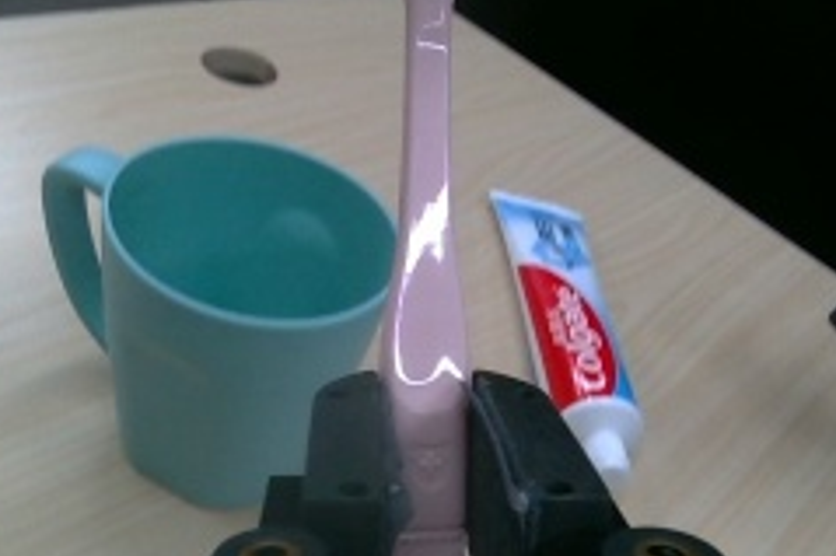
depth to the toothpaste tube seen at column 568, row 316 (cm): 34.8
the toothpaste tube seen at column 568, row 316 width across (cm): 3.6
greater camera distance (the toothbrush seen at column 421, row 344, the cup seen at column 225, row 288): cup
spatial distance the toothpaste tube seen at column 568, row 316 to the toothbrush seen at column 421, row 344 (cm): 26.6
